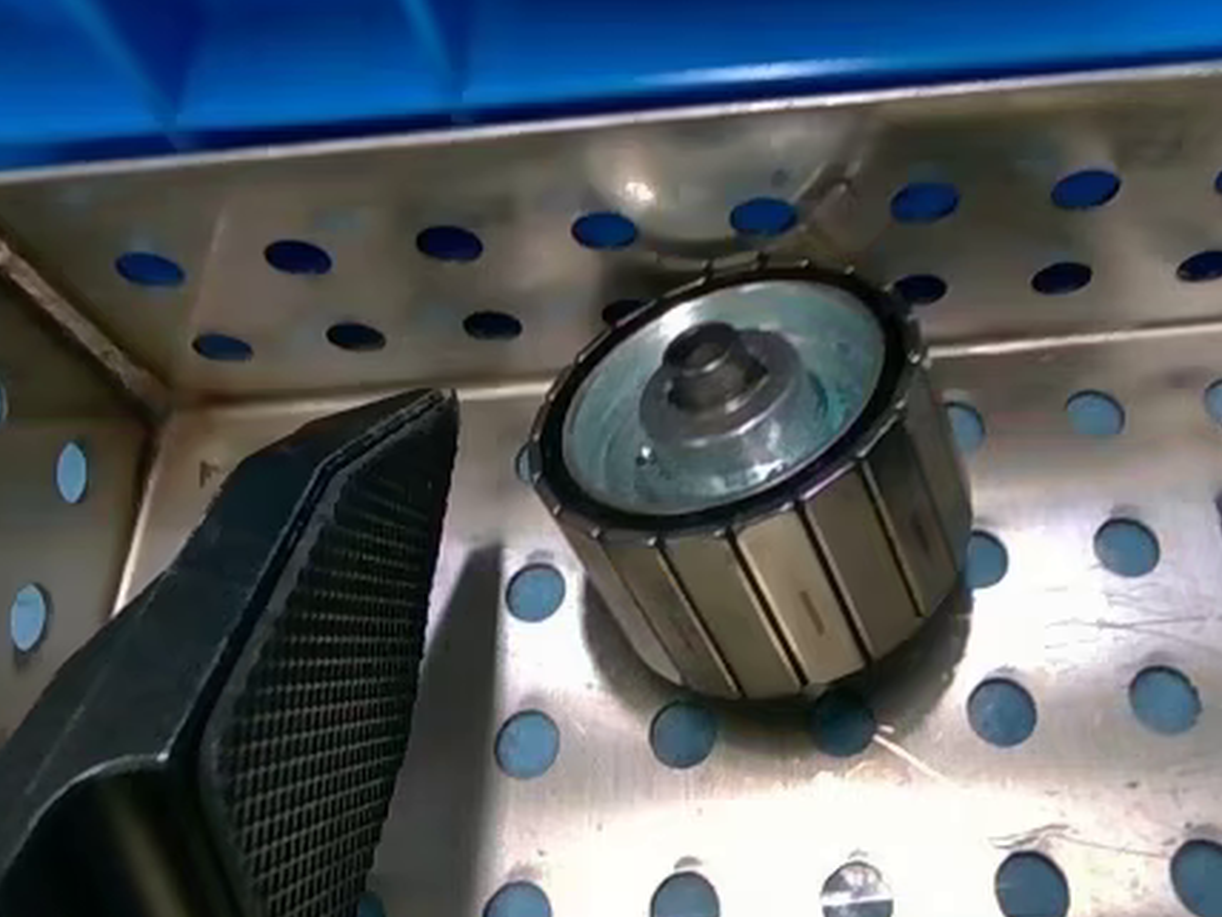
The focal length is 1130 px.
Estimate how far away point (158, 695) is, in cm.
5.8
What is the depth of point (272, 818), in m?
0.062
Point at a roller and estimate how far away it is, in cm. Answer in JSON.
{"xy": [749, 501], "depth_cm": 8.4}
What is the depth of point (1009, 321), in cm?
11.9
